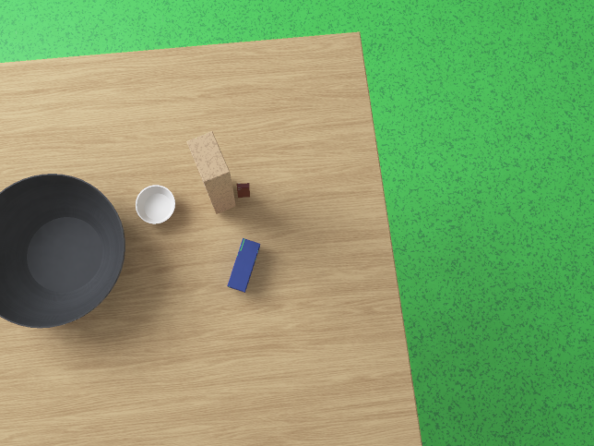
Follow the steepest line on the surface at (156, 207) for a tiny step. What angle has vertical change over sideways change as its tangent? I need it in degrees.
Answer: roughly 0°
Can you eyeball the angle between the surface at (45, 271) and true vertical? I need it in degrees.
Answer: roughly 90°
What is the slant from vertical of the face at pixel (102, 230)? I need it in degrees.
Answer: roughly 52°
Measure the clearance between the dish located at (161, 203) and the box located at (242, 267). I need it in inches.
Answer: roughly 4.0 inches
